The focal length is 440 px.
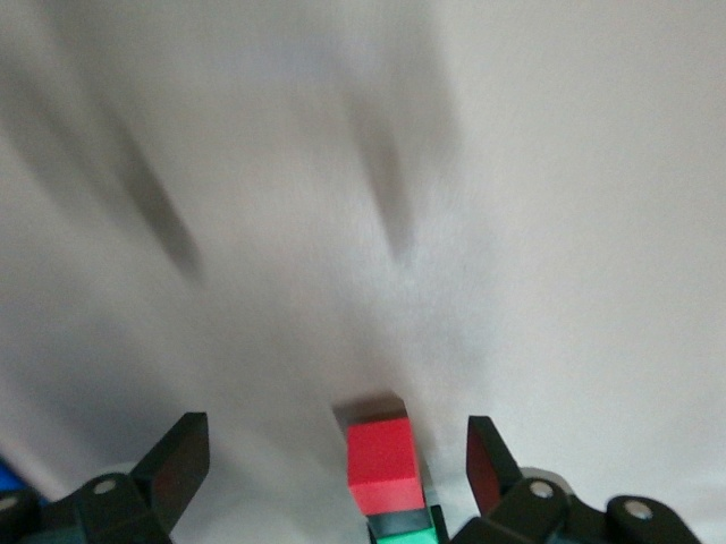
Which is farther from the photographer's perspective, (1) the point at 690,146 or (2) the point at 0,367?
(2) the point at 0,367

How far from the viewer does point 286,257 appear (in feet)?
0.631

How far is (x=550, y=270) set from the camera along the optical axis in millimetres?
207

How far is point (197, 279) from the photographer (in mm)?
195

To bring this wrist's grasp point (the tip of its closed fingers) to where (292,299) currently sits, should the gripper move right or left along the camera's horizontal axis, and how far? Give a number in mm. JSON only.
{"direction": "left", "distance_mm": 24}

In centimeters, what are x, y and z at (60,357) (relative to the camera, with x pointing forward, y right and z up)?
(21.3, -15.0, -4.0)

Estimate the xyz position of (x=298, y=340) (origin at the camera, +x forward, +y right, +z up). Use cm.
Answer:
(21.9, -3.4, -3.2)

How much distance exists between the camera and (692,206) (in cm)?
19.1

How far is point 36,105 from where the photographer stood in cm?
15.1

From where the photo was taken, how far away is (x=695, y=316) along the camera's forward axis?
22.9cm

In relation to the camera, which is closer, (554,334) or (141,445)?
(554,334)

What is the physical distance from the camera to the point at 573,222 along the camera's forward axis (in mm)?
192

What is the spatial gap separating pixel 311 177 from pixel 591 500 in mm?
319

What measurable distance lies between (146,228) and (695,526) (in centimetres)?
46.2

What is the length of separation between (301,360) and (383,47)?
150 millimetres

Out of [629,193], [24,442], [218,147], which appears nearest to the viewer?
[218,147]

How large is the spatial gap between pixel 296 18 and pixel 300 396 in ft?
0.591

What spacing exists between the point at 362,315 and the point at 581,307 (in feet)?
0.362

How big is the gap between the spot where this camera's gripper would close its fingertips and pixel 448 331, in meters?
0.086

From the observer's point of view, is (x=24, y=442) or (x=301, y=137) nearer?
(x=301, y=137)

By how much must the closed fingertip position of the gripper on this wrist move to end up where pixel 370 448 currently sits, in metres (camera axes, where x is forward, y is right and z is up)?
(0.065, 0.012, -0.027)

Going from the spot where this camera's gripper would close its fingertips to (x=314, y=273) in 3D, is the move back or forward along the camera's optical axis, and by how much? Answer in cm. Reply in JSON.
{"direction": "forward", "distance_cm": 3.4}

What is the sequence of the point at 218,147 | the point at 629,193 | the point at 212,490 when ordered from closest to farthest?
the point at 218,147 → the point at 629,193 → the point at 212,490

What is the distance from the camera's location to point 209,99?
0.504ft

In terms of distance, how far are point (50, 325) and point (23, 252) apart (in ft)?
0.130

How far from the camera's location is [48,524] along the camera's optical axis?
9.9 cm

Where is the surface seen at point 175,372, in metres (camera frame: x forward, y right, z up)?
(0.224, -0.098, -0.049)
